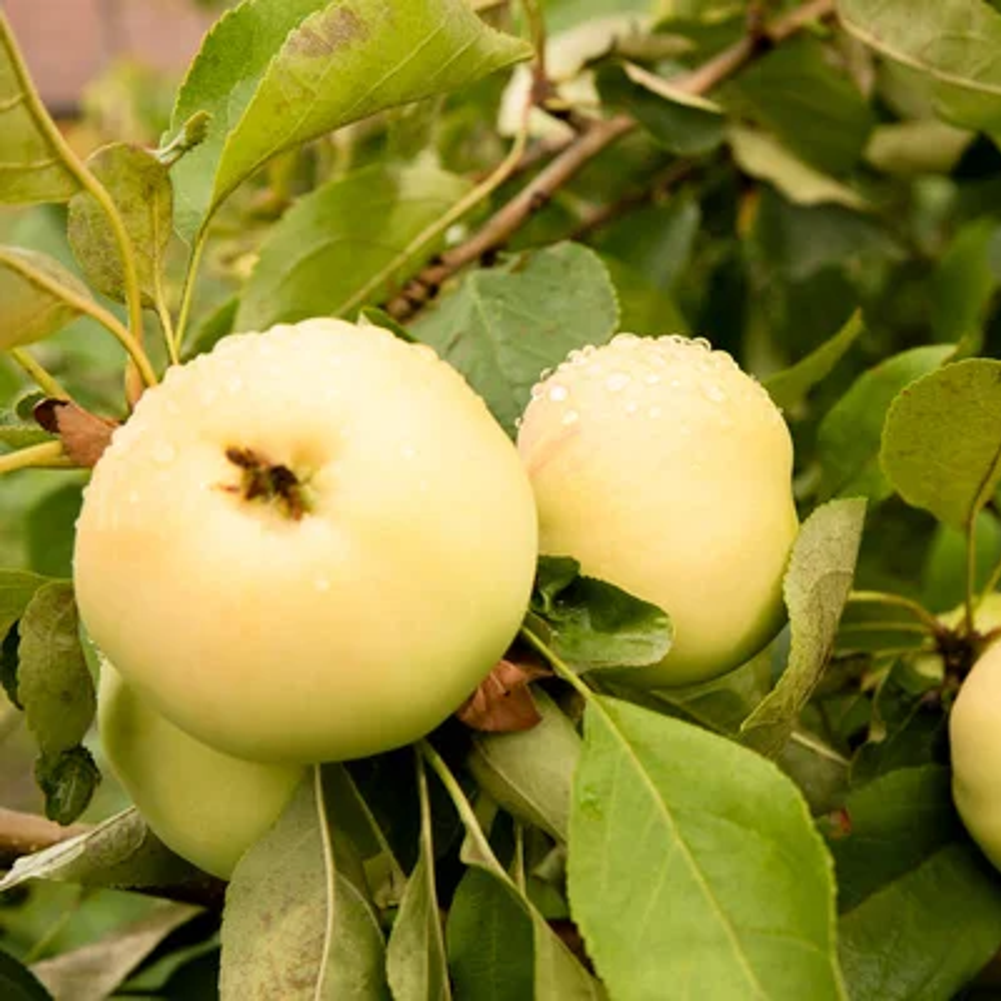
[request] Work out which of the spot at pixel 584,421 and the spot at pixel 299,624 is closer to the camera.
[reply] The spot at pixel 299,624
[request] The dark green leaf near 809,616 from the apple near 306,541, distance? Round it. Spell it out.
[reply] Nine centimetres
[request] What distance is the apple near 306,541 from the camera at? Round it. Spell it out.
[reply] Thirty-five centimetres
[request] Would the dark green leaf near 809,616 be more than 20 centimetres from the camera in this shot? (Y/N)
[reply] Y
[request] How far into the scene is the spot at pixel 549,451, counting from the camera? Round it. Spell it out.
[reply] Forty centimetres
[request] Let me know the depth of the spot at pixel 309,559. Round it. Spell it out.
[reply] Thirty-five centimetres
